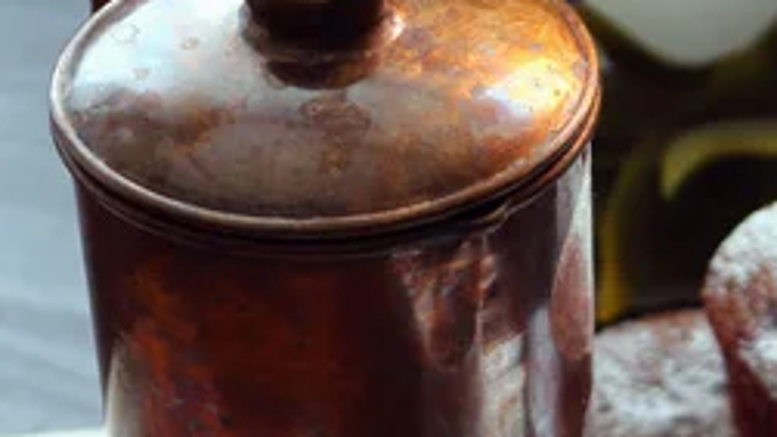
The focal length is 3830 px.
distance the copper coffee pot @ (342, 395) to the copper pot lid @ (320, 82): 58 millimetres
